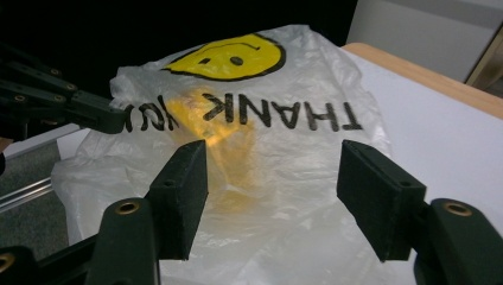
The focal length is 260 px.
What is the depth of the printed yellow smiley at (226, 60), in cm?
25.1
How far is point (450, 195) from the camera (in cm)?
25.9
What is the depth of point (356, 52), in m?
0.523
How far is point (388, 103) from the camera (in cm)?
37.3
